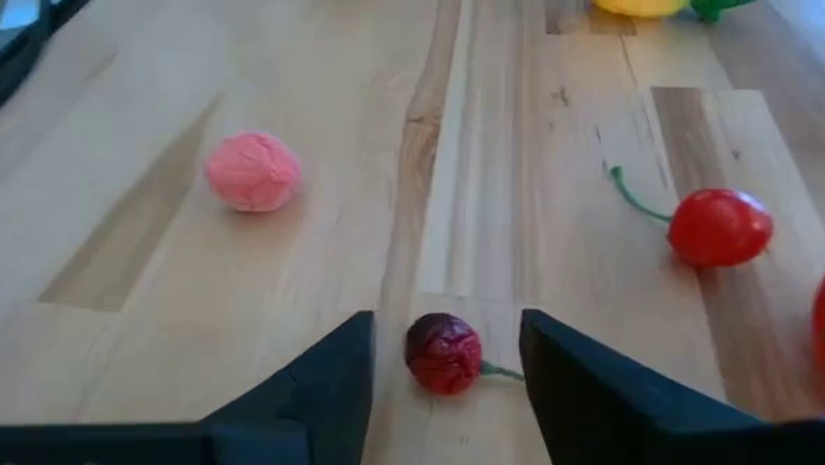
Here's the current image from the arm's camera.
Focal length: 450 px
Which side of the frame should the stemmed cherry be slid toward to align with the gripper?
Left.
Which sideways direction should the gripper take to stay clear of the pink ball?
Right.
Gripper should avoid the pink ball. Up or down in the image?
Down.
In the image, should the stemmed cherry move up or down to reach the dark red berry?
Down.
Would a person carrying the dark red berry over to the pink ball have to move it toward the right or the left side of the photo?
Left.
